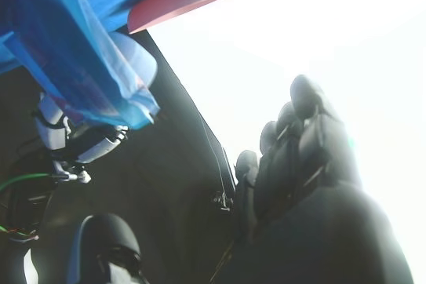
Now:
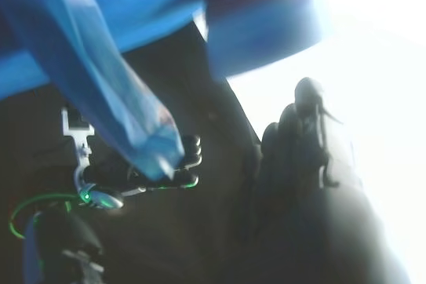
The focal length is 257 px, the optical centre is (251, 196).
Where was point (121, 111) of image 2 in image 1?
[114, 74]
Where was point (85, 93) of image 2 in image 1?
[86, 61]
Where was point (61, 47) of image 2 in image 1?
[70, 28]
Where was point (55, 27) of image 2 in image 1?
[66, 14]
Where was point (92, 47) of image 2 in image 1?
[92, 29]
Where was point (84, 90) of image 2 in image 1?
[85, 59]
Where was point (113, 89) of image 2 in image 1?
[107, 58]
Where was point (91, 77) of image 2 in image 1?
[92, 49]
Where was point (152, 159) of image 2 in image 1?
[136, 109]
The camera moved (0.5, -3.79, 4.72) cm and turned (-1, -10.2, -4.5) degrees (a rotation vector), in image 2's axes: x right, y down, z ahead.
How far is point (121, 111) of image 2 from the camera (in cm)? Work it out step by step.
Match in image 1: (114, 74)
Lens distortion: small
Corrected for the turn = (114, 74) rotated by (1, 10.2, 4.5) degrees = (177, 69)
Disparity in x = 177 - 121 = 56 px
Pixels from centre = 177 - 251 = -74 px
Depth = (focal length * move right - pixels from centre * move ahead) / disparity = (257 * 0.5 - (-74) * 4.72) / 56 = (128.5 - (-349.28)) / 56 = 477.78 / 56 = 8.5 cm
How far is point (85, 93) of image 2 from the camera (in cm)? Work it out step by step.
Match in image 1: (86, 61)
Lens distortion: small
Corrected for the turn = (86, 61) rotated by (1, 10.2, 4.5) degrees = (153, 57)
Disparity in x = 153 - 85 = 68 px
Pixels from centre = 153 - 251 = -98 px
Depth = (focal length * move right - pixels from centre * move ahead) / disparity = (257 * 0.5 - (-98) * 4.72) / 68 = (128.5 - (-462.56)) / 68 = 591.06 / 68 = 8.7 cm
